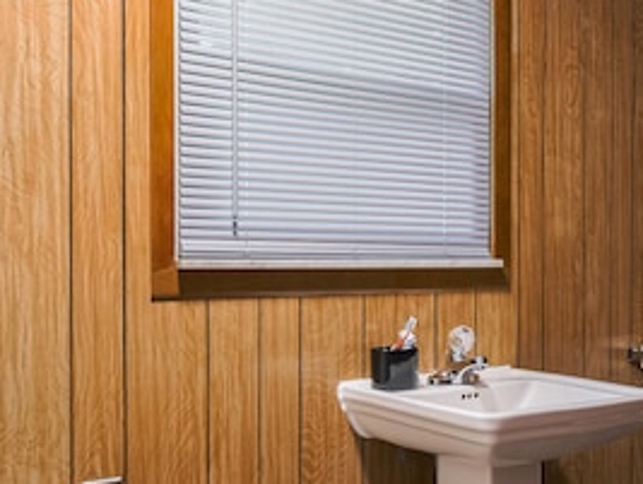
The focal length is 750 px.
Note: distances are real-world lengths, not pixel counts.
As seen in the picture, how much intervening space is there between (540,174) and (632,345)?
2.40 ft

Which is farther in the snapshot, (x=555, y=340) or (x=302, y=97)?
(x=555, y=340)

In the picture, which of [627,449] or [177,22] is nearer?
[177,22]

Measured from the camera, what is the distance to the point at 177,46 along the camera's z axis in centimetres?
174

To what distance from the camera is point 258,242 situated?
184 centimetres

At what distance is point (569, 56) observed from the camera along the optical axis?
8.01 feet

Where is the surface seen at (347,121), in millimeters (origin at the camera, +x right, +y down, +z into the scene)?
(70, -314, 1996)

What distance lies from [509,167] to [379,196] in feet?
1.57

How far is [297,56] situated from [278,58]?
0.06m

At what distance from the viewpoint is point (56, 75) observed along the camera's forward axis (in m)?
1.60

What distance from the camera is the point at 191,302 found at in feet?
5.73

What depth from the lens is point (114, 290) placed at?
5.40ft

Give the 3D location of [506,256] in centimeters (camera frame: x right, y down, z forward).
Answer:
(56, 5, 226)

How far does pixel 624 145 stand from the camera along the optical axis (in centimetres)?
259

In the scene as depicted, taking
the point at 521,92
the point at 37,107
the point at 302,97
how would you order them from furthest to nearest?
the point at 521,92
the point at 302,97
the point at 37,107

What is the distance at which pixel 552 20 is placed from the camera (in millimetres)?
2402

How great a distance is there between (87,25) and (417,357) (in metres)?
1.15

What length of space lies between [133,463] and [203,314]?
37 centimetres

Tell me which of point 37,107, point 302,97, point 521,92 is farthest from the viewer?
point 521,92

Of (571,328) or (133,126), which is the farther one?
(571,328)

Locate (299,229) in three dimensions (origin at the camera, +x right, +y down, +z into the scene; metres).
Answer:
(-0.05, -0.03, 1.90)

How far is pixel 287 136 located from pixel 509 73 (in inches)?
31.2

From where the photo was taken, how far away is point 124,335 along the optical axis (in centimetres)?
165
